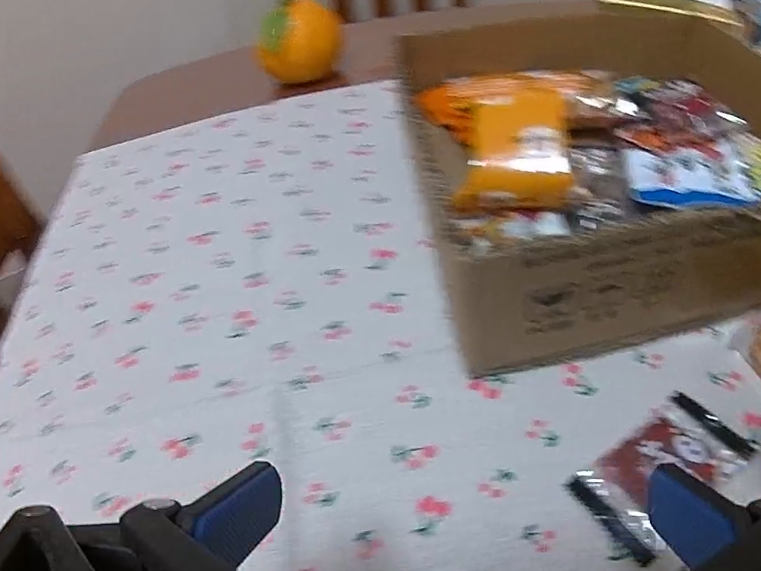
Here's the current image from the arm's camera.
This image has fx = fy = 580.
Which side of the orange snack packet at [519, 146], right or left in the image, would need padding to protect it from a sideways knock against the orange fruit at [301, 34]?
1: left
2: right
1
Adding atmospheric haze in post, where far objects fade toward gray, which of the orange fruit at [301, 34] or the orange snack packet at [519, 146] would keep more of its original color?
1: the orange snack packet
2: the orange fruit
1
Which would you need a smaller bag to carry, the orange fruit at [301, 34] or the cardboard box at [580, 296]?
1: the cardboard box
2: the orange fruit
2
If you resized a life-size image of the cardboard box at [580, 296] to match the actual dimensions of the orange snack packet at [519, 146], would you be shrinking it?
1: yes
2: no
1
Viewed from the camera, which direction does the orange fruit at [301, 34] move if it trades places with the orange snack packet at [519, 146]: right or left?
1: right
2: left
1
